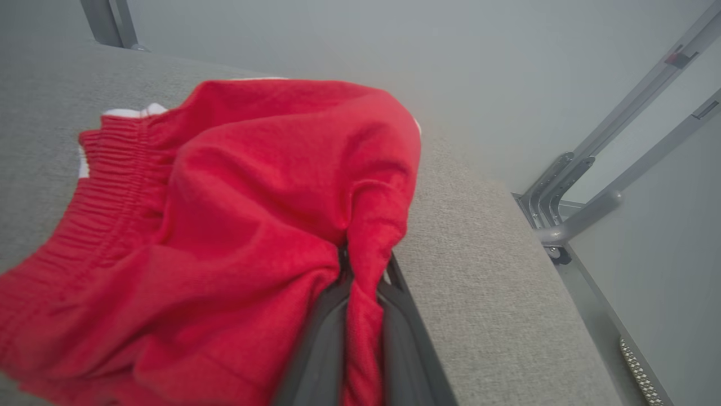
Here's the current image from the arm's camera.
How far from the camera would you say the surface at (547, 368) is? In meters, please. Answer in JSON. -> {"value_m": 0.163}
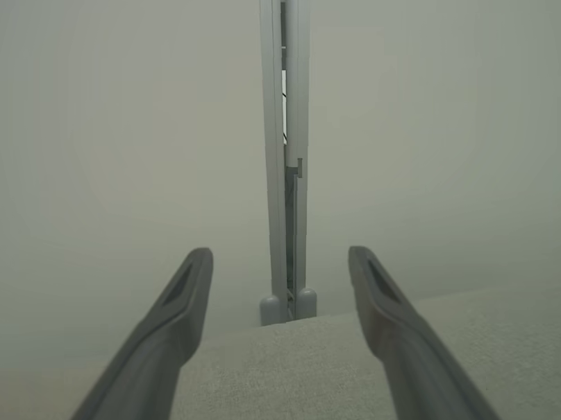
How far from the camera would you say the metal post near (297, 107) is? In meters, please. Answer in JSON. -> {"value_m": 0.575}
